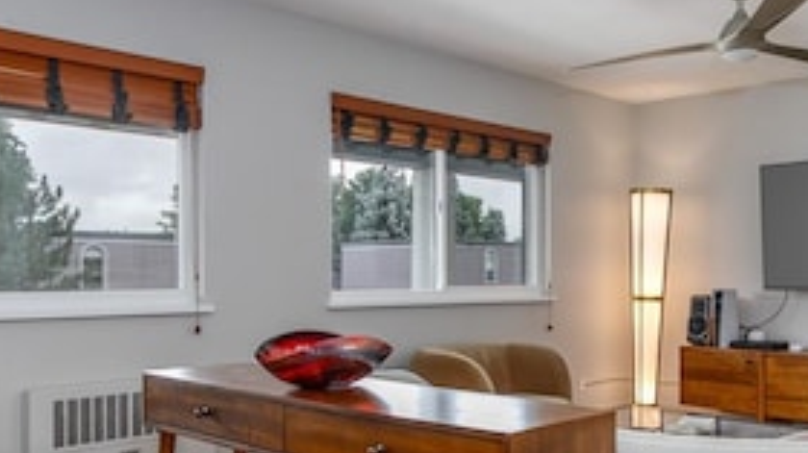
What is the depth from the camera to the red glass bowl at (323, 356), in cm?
222.9
